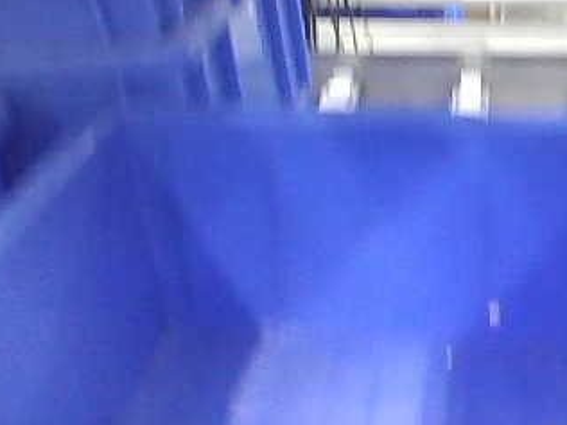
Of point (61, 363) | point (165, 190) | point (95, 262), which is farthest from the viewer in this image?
point (165, 190)

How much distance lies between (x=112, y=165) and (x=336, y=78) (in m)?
0.425

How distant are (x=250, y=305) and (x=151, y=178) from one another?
11.1 cm

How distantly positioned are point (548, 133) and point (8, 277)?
306 millimetres

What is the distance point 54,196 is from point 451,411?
264 mm

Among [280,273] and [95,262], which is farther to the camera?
[280,273]

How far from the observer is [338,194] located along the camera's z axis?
0.563 m

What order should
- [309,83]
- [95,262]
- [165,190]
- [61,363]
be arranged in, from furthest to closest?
1. [309,83]
2. [165,190]
3. [95,262]
4. [61,363]

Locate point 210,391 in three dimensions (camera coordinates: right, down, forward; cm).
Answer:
(-4.7, 11.6, 57.8)

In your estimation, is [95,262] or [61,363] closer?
[61,363]

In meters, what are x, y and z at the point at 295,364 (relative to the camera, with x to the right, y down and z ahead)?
(0.008, 0.102, 0.592)

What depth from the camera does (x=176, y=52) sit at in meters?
0.560

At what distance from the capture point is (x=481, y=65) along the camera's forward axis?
961mm

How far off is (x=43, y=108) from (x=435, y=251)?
264 millimetres

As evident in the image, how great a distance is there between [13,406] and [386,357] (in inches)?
9.61

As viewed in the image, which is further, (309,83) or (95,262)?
(309,83)

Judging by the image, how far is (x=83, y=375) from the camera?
20.32 inches

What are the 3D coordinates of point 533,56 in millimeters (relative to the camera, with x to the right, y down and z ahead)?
(278, -174, 979)

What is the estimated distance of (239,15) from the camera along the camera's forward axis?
673mm

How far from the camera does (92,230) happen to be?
0.528 meters

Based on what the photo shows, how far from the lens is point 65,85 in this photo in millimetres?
582

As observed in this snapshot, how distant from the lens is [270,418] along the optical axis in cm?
55.2

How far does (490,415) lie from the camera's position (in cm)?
53.2
